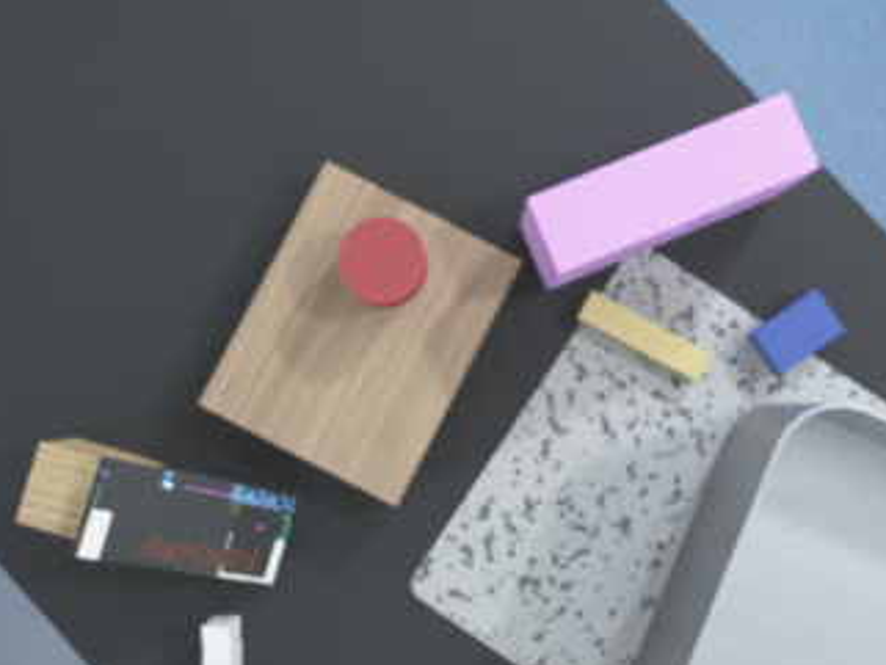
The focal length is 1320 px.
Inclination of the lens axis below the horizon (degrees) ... 87
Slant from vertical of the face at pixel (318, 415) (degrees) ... 90
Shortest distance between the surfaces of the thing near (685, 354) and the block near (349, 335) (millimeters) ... 44
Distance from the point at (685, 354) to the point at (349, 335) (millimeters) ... 197
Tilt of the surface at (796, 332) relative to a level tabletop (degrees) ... 0
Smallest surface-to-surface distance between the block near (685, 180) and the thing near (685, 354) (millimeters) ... 11
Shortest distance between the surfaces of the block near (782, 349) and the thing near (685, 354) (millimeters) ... 26
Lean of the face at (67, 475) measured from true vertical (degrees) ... 90
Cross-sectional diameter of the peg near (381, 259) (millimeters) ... 48
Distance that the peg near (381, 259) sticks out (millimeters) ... 38
